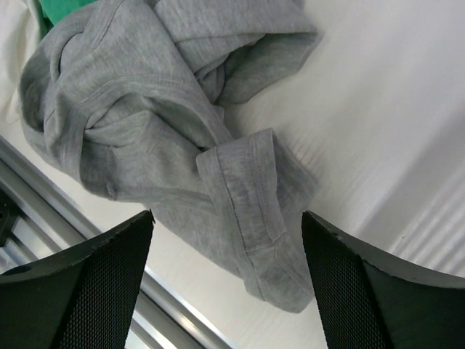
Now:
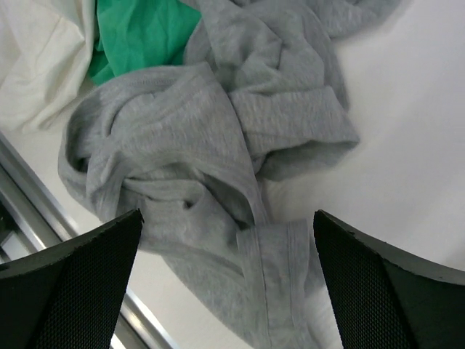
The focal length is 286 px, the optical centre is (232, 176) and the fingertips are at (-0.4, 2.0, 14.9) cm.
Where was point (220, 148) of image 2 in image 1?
[155, 65]
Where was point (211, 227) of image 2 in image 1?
[171, 156]
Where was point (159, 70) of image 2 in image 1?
[89, 8]
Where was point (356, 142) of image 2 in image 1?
[313, 34]
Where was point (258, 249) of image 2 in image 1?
[218, 165]
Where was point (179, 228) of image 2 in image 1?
[150, 171]
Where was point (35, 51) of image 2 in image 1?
out of view
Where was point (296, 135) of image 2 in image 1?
[231, 30]
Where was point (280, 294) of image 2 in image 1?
[249, 207]
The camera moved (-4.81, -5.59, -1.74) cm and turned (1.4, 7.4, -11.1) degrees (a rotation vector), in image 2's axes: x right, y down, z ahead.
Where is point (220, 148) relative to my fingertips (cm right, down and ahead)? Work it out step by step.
Same point in image 1: (155, 65)
Lens distortion: small
Without the rotation = (155, 65) rotated by (-1.4, -7.4, 11.1) degrees = (138, 52)
Parallax in y = 52 - 148 = -96 px
Pixels from centre = 52 - 176 = -124 px
Depth = (focal length * move down - pixels from centre * move ahead) / parallax = (286 * (-5.59) - (-124) * (-1.74)) / (-96) = (-1598.74 - 215.76) / (-96) = -1814.5 / (-96) = 18.9 cm
Right of the camera = (x - centre x) * depth / focal length = (220 - 232) * 18.9 / 286 = -0.8 cm
Down from the camera = (y - centre y) * depth / focal length = (148 - 176) * 18.9 / 286 = -1.9 cm
From the fingertips = (right, down, depth) - fingertips = (-0.8, -1.9, 18.9) - (-0.4, 2.0, 14.9) = (-0.4, -3.9, 4.0) cm
If I closed now, would that point be between the fingertips? no
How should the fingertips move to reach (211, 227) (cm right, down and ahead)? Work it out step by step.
Same point in image 1: (171, 156)
Lens distortion: small
Without the rotation = (171, 156) rotated by (-1.4, -7.4, 11.1) degrees = (136, 147)
Parallax in y = 147 - 227 = -80 px
Pixels from centre = 147 - 176 = -29 px
Depth = (focal length * move down - pixels from centre * move ahead) / parallax = (286 * (-5.59) - (-29) * (-1.74)) / (-80) = (-1598.74 - 50.46) / (-80) = -1649.2 / (-80) = 20.6 cm
Right of the camera = (x - centre x) * depth / focal length = (211 - 232) * 20.6 / 286 = -1.5 cm
Down from the camera = (y - centre y) * depth / focal length = (227 - 176) * 20.6 / 286 = 3.7 cm
From the fingertips = (right, down, depth) - fingertips = (-1.5, 3.7, 20.6) - (-0.4, 2.0, 14.9) = (-1.1, 1.7, 5.7) cm
If I closed now, would that point be between the fingertips? no
